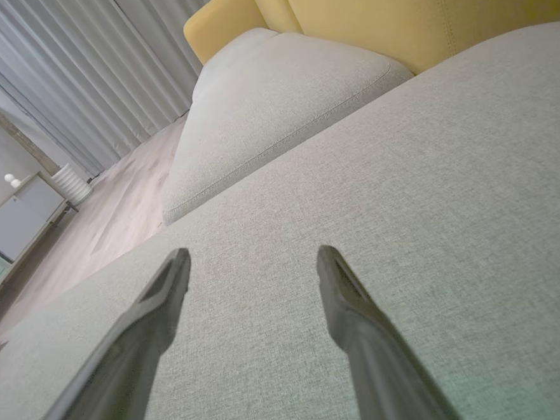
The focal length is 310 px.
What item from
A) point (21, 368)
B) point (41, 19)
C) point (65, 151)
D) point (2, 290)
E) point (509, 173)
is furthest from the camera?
point (65, 151)

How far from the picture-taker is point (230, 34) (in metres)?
2.475

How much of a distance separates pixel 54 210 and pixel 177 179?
257.4cm

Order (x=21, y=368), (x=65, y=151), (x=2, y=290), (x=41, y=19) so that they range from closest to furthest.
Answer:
(x=21, y=368) → (x=2, y=290) → (x=41, y=19) → (x=65, y=151)

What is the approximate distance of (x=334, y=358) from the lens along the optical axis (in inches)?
6.77

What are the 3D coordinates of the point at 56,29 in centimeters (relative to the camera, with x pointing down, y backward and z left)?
(-180.3, -296.4, 220.9)

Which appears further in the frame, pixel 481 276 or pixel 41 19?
pixel 41 19

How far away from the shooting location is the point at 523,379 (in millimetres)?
133

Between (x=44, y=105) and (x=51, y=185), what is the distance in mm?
1226

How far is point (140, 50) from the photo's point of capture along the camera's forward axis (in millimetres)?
3197

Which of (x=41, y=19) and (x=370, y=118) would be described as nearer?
(x=370, y=118)

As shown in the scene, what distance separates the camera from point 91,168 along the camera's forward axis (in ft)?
12.068

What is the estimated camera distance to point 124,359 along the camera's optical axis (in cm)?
6.2

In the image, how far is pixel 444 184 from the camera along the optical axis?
22.9 cm

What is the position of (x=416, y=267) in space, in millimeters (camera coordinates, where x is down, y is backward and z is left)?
(34, -191, -80)

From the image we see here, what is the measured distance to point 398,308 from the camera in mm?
177

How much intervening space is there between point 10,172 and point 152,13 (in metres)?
2.052

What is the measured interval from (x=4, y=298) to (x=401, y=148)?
283.9 centimetres

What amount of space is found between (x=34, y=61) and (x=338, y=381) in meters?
4.198

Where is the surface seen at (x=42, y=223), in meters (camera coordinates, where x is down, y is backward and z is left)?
(0.108, -2.372, 1.943)

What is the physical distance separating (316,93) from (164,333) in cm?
57.8

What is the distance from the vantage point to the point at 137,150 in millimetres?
3442

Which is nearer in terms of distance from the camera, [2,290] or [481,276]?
[481,276]
